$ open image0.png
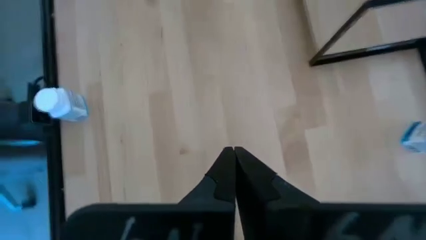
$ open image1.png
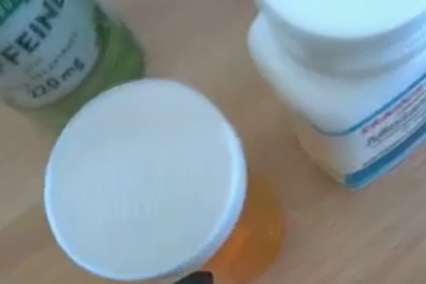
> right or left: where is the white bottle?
Right.
